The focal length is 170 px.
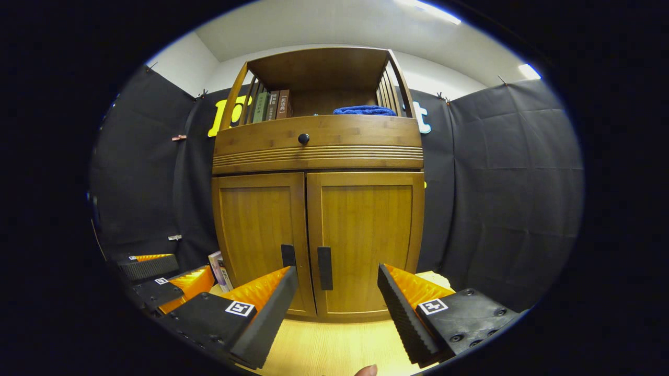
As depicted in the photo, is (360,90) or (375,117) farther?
(360,90)

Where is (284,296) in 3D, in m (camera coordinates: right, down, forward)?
(-0.039, 0.090, 0.100)

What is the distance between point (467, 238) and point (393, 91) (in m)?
1.077

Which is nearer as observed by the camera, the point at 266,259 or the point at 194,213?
the point at 266,259

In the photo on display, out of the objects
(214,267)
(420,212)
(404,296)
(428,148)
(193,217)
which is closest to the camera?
(404,296)

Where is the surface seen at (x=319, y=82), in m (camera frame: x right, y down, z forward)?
(-0.080, -0.609, 0.649)

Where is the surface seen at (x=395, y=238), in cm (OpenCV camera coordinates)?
(14.6, 12.7, 37.0)

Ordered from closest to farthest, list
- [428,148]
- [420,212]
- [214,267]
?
[420,212] < [214,267] < [428,148]

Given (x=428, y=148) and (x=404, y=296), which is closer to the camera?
(x=404, y=296)

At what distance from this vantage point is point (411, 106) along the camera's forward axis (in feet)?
1.243

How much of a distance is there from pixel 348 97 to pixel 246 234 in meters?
0.832

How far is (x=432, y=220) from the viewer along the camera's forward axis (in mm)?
959

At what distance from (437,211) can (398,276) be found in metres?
1.054

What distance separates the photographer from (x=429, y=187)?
0.942 metres

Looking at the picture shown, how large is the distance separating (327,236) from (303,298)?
0.833 ft

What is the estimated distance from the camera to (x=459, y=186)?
920 mm

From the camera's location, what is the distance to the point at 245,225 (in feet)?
1.240

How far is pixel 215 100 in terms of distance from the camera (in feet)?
2.382

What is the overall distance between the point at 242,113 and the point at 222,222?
0.452 meters

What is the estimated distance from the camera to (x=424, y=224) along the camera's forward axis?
3.141 feet

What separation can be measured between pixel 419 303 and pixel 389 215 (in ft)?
1.012

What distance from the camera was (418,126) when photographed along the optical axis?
36.7 cm

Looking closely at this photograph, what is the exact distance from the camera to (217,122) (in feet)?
2.409
